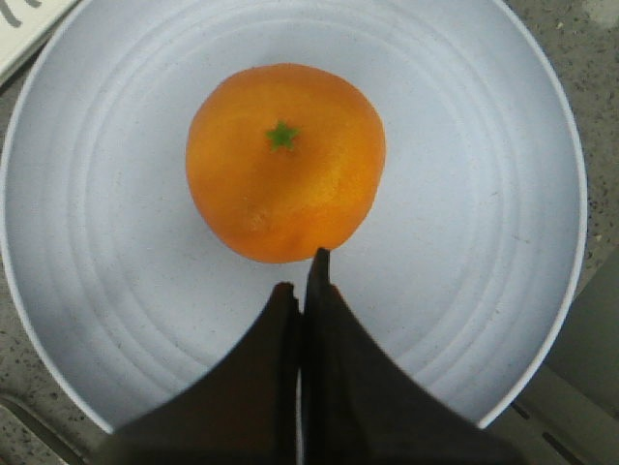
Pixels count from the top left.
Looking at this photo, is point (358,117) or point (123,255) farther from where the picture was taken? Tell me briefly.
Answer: Checking point (358,117) against point (123,255), the farther from the camera turns out to be point (123,255).
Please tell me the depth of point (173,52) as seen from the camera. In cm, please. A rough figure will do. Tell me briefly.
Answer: From the lens, point (173,52) is about 21 centimetres away.
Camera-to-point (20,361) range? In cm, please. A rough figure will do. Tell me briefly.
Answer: From where the picture was taken, point (20,361) is about 20 centimetres away.
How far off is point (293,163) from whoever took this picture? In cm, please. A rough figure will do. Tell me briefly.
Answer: The distance between the lens and point (293,163) is 15 centimetres.
